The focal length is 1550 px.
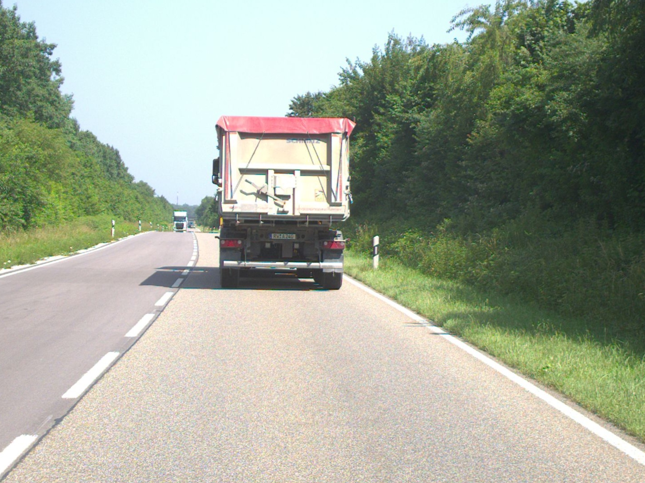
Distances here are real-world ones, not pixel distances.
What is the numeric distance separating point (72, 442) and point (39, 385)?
10.7 ft

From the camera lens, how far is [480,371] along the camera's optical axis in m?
15.1

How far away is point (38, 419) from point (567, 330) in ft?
33.3

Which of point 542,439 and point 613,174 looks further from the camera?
point 613,174

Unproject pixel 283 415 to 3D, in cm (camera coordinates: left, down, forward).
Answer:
(29, 130, 1165)

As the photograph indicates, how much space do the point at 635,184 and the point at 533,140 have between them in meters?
9.65

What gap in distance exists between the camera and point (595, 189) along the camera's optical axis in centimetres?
3473

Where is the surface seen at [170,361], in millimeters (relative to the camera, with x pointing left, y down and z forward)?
(1536, 1208, 15592)

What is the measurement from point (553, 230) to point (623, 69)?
6399mm

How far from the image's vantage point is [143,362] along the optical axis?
15.4 meters

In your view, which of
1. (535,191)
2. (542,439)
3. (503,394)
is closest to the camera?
(542,439)

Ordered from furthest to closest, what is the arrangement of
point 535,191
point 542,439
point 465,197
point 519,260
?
point 465,197 > point 535,191 > point 519,260 > point 542,439

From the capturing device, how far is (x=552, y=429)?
1117cm

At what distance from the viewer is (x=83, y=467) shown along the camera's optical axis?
30.2ft

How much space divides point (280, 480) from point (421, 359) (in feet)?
24.9

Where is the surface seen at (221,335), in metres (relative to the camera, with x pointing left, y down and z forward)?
(1.25, 1.15, 19.04)

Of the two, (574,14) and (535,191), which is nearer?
(574,14)

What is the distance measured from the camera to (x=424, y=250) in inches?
1776

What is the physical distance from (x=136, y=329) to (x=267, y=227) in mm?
10441

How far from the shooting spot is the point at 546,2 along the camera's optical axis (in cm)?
4891

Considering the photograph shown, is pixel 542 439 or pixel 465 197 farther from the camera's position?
pixel 465 197

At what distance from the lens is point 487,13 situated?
157 ft

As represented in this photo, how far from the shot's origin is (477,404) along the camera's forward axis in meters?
12.5
